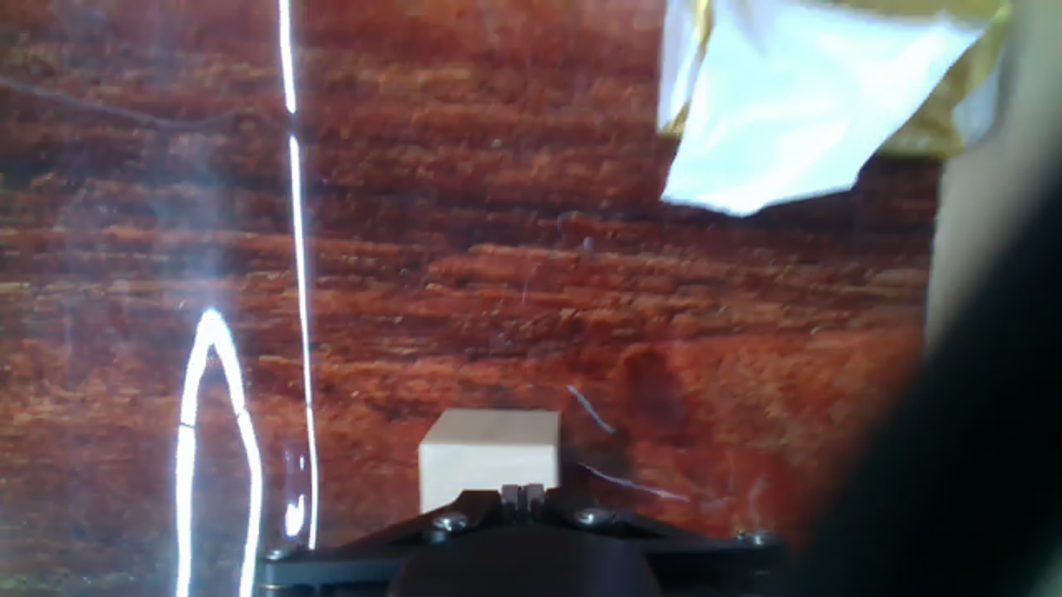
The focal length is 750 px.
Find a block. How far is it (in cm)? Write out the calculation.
Position in the image: (488, 448)
Edges: (420, 461), (558, 461)
Apparent size = 558 - 420 = 138 px
True size ≈ 5.8 cm
Distance = focal length · true size / apparent size = 750 · 5.8 / 138 = 31.5 cm
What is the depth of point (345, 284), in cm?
37.0
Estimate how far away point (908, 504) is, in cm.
36.3
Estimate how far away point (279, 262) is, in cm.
37.1
